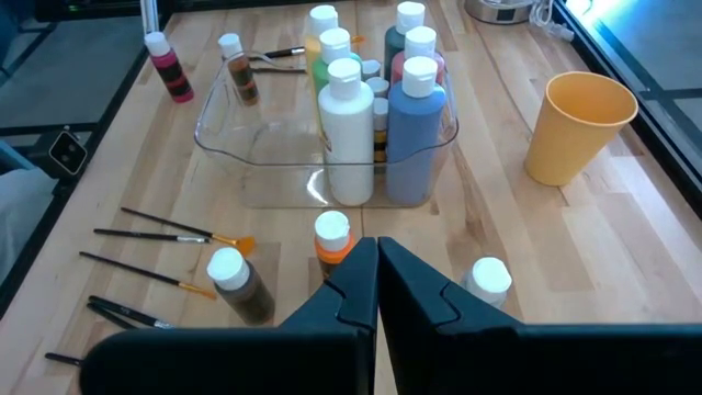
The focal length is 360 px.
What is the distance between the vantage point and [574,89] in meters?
0.37

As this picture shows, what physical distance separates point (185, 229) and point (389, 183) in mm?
236

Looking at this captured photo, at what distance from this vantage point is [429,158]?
1.096 ft

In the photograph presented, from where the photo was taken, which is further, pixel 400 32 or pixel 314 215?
pixel 314 215

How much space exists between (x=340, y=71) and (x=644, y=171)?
0.39m

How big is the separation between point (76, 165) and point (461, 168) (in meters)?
0.49

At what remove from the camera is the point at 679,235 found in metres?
0.36

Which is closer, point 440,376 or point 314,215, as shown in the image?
point 440,376

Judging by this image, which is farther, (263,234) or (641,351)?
(263,234)

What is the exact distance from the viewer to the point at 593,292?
0.34m

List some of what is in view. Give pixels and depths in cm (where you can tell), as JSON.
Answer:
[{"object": "brushes", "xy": [159, 236], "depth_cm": 39.5}, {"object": "orange cup", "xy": [576, 125], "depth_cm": 32.7}, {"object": "paint bottles", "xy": [350, 131], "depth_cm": 31.1}, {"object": "tray", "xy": [263, 165]}]

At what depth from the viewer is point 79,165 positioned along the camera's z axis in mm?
452

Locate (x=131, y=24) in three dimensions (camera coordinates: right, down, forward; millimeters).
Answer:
(-1485, -1158, 2372)

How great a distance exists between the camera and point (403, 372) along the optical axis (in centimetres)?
7.9

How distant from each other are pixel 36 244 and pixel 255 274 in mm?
300

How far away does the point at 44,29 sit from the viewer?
2389mm

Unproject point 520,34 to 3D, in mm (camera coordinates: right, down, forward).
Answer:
(292, -276, 600)

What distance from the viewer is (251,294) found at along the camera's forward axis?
0.28m
